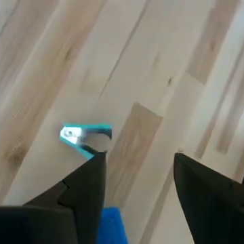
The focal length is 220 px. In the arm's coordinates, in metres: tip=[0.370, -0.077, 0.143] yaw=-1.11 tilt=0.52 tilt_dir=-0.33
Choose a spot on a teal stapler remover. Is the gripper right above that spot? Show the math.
Teal stapler remover: at (84, 133)
Going straight down, the gripper lands at: (83, 142)
Offset right in the picture ≈ 0.002 m
Offset up in the picture ≈ 0.010 m
Picture right, in the arm's axes = (cos(yaw), sin(yaw)) = (cos(-1.11), sin(-1.11)) = (0.445, -0.896)
Picture up, in the arm's axes = (-sin(yaw), cos(yaw)) = (0.896, 0.445)
Move = offset right × picture right + offset up × picture up = 0.002 × (0.445, -0.896) + 0.010 × (0.896, 0.445) = (0.010, 0.003) m
Target = tip + move = (0.370, -0.077) + (0.010, 0.003) = (0.380, -0.074) m
Distance to move = √(0.010² + 0.003²) = 0.010 m
Lined up (within 0.02 m)? 0.010 < 0.02, so yes
